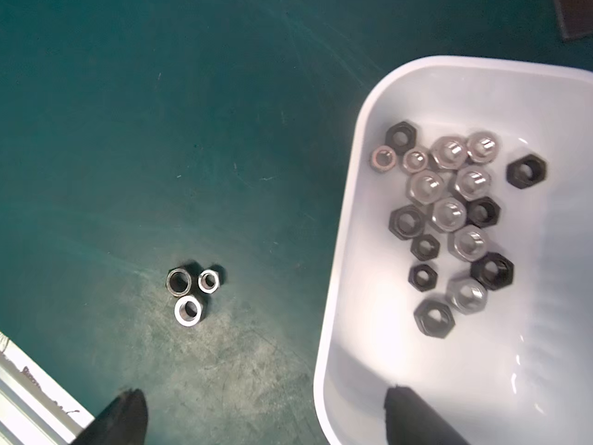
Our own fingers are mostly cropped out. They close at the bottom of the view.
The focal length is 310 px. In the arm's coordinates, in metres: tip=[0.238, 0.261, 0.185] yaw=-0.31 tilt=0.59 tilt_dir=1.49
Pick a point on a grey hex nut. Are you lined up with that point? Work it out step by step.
Grey hex nut: pixel (432, 315)
Going straight down, the gripper lands at: (288, 330)
Error right in the image ≈ 0.114 m
Error up in the image ≈ 0.015 m
Image right, in the arm's axes = (cos(yaw), sin(yaw)) = (cos(-0.31), sin(-0.31)) = (0.952, -0.305)
Image up, in the arm's axes = (-sin(yaw), cos(yaw)) = (0.305, 0.952)
Move = error right × image right + error up × image up = 0.114 × (0.952, -0.305) + 0.015 × (0.305, 0.952) = (0.113, -0.020) m
New position = tip + move = (0.238, 0.261) + (0.113, -0.020) = (0.351, 0.241) m
Length of the move = √(0.113² + (-0.020)²) = 0.115 m
Lined up (within 0.02 m)? 0.115 ≥ 0.02, so no
